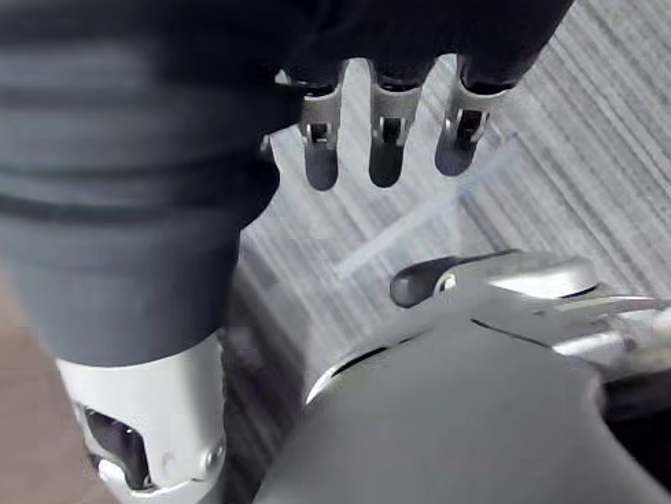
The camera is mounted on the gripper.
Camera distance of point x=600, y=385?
Roughly 7.5 centimeters from the viewpoint.
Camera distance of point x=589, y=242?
Roughly 52.6 centimeters from the viewpoint.
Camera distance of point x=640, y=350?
Roughly 8.8 centimeters from the viewpoint.
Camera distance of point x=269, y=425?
Roughly 60.7 centimeters from the viewpoint.
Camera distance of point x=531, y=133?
Roughly 54.8 centimeters from the viewpoint.
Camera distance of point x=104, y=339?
Roughly 6.2 centimeters from the viewpoint.
